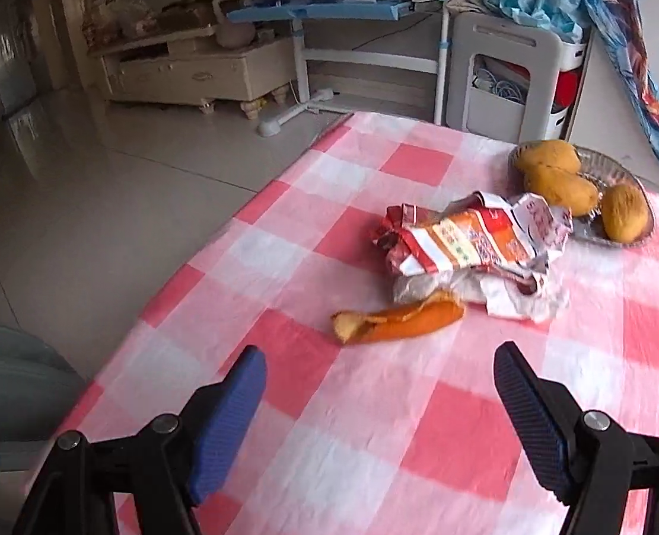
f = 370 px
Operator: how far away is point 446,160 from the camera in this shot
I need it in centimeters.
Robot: ~31.8 centimetres
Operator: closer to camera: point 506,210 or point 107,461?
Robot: Point 107,461
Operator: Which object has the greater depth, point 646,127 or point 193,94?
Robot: Point 193,94
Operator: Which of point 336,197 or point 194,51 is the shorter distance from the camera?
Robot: Point 336,197
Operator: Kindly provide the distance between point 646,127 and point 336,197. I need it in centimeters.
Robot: ~100.4 centimetres
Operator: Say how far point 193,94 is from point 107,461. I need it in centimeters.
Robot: ~173.1 centimetres
